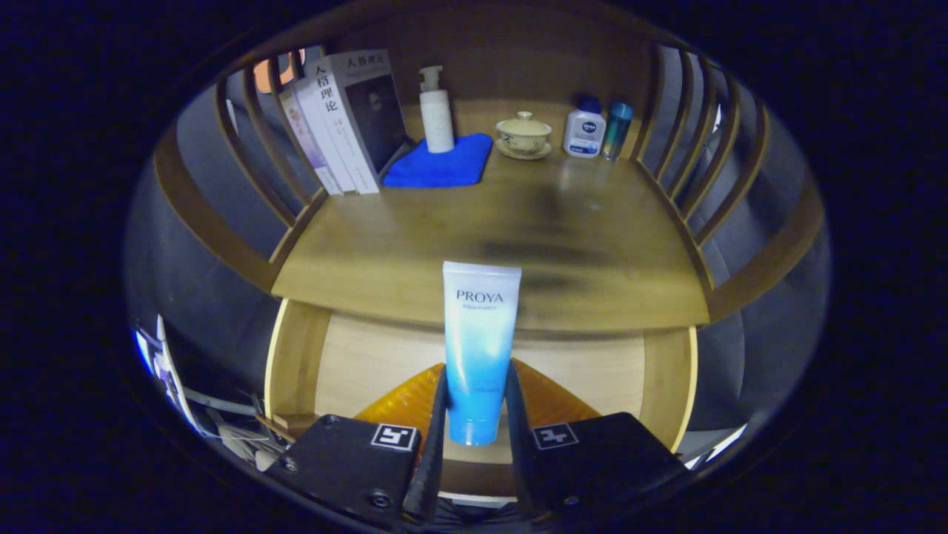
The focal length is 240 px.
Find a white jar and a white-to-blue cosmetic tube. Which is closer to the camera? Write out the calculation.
White jar: at (583, 134), depth ≈ 29.0 cm
White-to-blue cosmetic tube: at (482, 286), depth ≈ 11.8 cm
Depths: 11.8 < 29.0
Closer: white-to-blue cosmetic tube
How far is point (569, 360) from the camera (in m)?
0.278
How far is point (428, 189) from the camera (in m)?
0.298
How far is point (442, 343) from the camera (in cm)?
30.5
